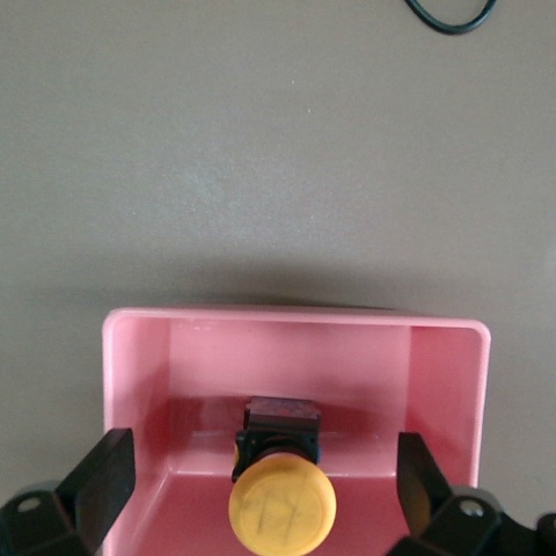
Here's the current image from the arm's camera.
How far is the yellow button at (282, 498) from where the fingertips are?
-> 0.019 m
